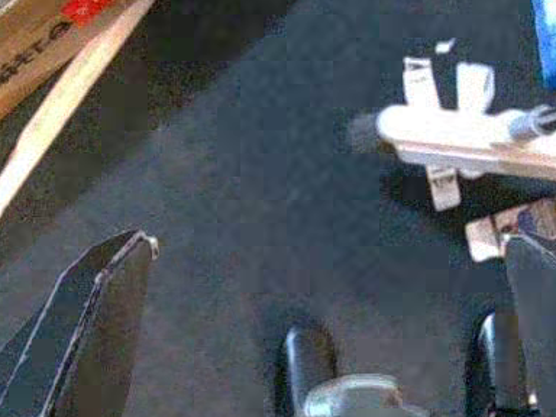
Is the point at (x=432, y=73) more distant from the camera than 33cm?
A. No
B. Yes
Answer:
B
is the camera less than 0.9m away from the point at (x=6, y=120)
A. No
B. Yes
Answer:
B
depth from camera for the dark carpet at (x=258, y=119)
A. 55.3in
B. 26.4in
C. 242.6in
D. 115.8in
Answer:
B
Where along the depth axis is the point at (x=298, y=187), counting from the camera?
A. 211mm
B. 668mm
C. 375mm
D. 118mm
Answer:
B
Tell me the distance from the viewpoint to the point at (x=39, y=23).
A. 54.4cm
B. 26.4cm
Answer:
A
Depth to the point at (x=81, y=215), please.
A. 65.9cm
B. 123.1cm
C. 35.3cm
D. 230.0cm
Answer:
A
